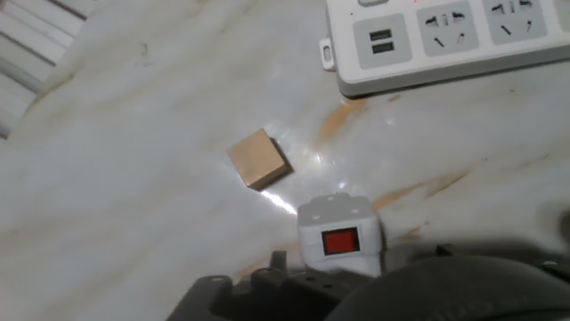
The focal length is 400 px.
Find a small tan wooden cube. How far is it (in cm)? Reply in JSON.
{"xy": [258, 160], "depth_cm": 26.5}
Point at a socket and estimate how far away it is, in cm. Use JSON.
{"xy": [446, 21], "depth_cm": 26.1}
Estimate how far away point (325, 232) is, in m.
0.208
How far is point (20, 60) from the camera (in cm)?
33.3
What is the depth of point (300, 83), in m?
0.300
